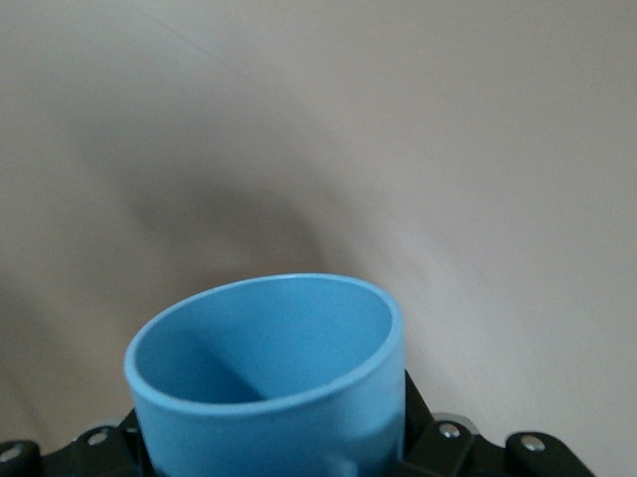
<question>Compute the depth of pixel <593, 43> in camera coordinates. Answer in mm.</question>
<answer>199 millimetres</answer>
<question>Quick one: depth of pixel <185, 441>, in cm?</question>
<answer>9.1 centimetres</answer>
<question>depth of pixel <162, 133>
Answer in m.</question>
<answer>0.206 metres</answer>
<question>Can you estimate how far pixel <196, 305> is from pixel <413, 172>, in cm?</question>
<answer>12.1 centimetres</answer>
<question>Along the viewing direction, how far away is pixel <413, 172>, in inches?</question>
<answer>8.0 inches</answer>
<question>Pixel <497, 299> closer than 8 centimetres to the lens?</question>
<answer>no</answer>
